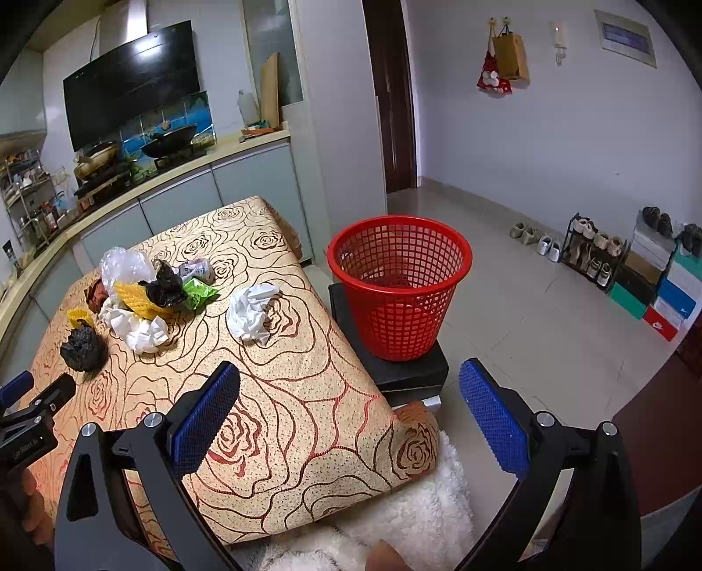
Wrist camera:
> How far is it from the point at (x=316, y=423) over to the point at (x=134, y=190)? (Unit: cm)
121.7 cm
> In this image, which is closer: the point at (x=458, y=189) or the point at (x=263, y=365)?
the point at (x=263, y=365)
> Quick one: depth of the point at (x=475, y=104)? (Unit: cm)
149.5 cm
